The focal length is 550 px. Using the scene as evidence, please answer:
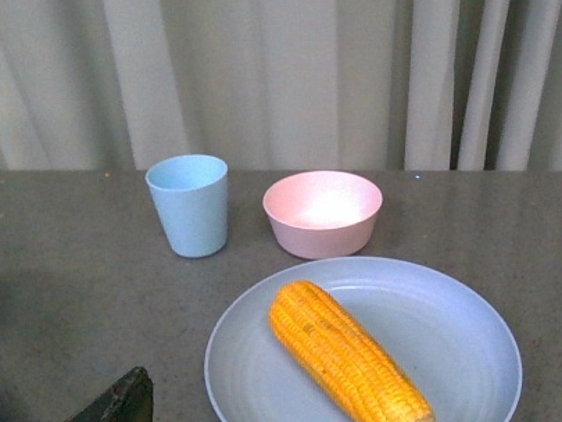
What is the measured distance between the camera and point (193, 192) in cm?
51.0

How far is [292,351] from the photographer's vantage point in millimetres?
398

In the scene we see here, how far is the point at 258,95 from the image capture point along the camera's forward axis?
703mm

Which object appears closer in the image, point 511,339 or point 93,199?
point 511,339

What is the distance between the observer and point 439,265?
0.522m

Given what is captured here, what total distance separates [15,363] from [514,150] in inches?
23.16

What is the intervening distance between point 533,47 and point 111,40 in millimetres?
475

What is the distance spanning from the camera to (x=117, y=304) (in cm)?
50.2

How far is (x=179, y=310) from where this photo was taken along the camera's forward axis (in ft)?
1.609

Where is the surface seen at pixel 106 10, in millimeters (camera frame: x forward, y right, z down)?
(642, -190, -218)

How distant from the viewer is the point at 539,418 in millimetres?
358

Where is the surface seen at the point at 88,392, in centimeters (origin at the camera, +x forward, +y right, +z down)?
(41.2, -14.2, 13.4)

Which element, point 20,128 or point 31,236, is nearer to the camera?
point 31,236

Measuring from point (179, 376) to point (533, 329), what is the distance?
0.288 metres

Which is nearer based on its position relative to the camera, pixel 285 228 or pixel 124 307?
pixel 124 307

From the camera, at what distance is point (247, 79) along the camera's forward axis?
698mm

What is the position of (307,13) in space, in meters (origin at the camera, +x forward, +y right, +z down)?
(0.616, 0.030, -0.213)

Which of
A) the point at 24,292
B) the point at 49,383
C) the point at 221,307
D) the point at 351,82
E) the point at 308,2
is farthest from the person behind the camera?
the point at 351,82

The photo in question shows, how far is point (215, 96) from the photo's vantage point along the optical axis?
0.713 metres

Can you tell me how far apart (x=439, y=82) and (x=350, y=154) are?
0.468ft

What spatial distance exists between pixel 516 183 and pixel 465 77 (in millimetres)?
146

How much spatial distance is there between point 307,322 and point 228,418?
0.283ft

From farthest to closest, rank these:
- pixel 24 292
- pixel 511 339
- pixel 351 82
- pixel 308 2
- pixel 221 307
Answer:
pixel 351 82 > pixel 308 2 > pixel 24 292 > pixel 221 307 > pixel 511 339
